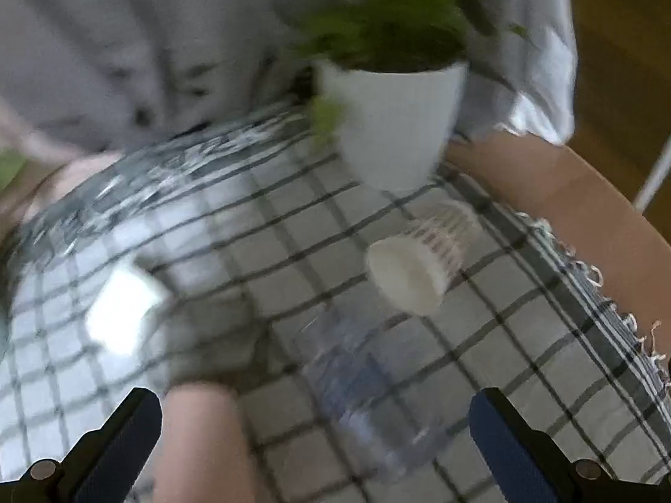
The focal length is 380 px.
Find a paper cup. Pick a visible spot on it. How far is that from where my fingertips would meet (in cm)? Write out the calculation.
Where the fingertips would meet: pixel (314, 382), depth ≈ 13.1 cm
Paper cup: pixel (412, 268), depth ≈ 28.0 cm
Forward = object depth − fingertip depth = 28.0 − 13.1 = 14.9 cm
Right of the fingertips ≈ 7.5 cm
Down from the fingertips ≈ -4.7 cm
Straight-line distance = √(forward² + right² + down²) = √(14.9² + 7.5² + (-4.7)²) = 17.3 cm
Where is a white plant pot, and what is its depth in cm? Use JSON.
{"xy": [399, 118], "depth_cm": 30.4}
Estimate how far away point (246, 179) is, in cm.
43.1
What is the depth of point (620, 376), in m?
0.256
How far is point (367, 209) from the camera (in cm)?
38.8
